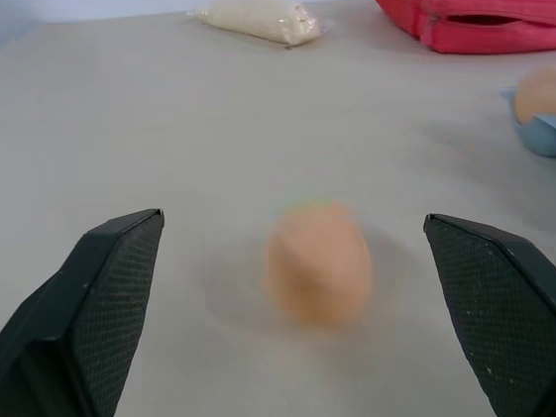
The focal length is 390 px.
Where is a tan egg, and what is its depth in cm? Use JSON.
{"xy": [318, 262], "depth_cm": 14.1}
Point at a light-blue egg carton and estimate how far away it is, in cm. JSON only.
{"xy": [547, 135], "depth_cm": 21.9}
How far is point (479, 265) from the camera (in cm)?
7.7
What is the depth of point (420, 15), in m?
0.443
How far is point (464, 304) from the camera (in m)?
0.083
